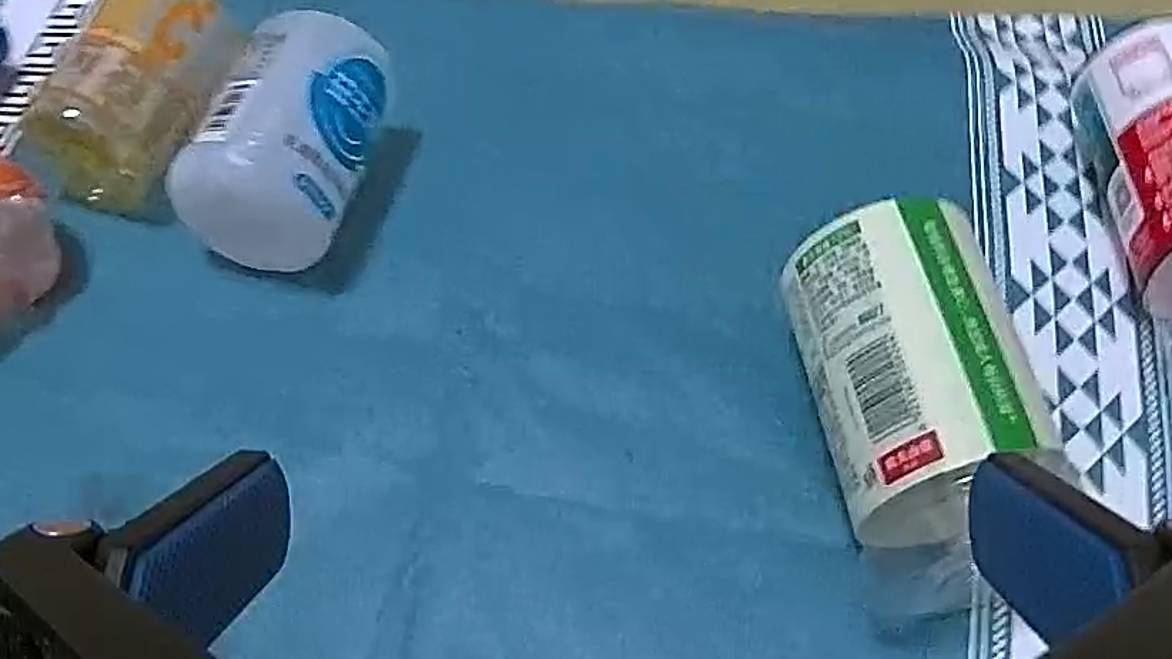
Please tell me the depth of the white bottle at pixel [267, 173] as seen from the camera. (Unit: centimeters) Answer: Close to 32.0 centimeters.
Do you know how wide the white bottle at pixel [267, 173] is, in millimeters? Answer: roughly 56 millimeters
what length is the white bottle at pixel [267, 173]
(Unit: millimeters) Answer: It comes to about 91 millimeters.
